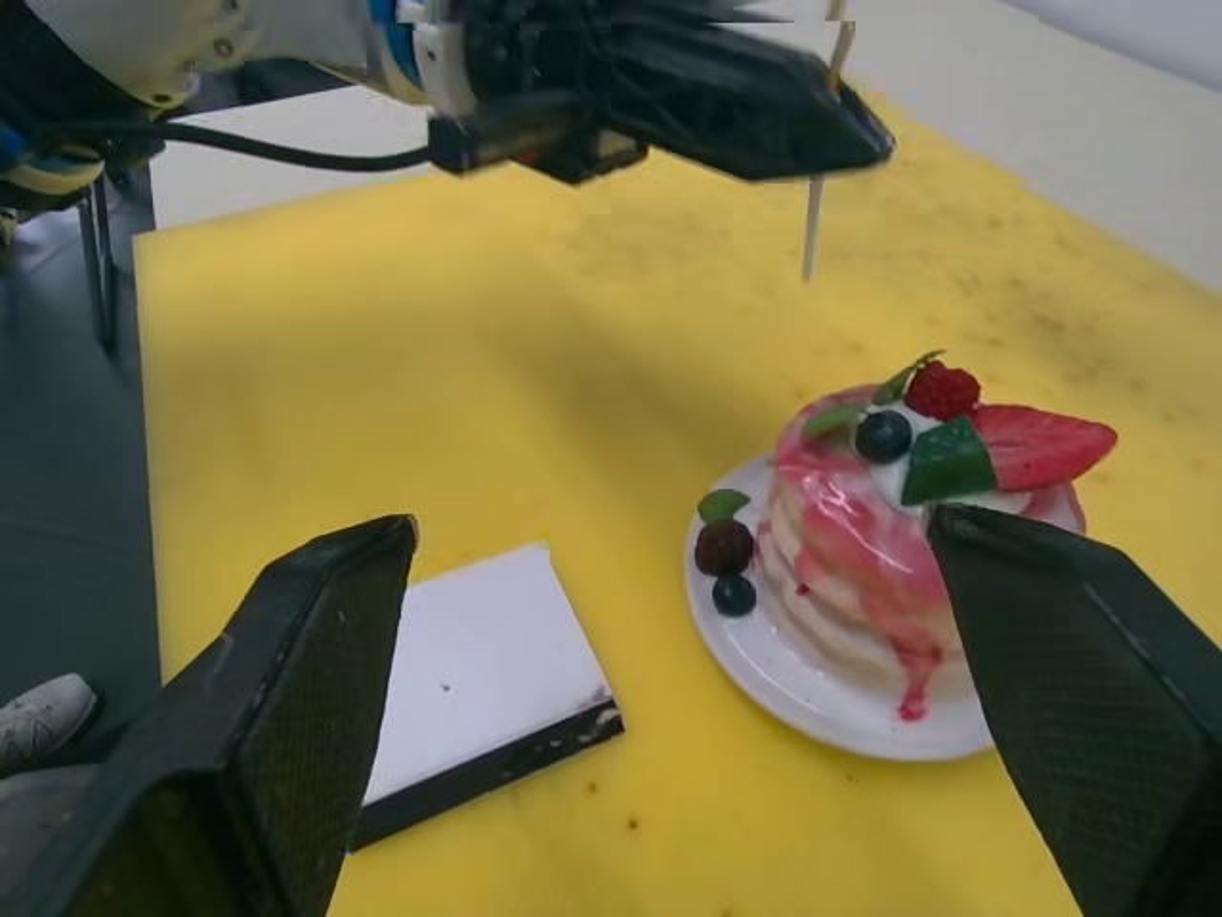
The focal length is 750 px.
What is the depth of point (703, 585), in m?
0.249
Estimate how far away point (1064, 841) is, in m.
0.074
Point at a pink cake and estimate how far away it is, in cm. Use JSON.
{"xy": [854, 593], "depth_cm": 20.4}
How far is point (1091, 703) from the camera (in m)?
0.069
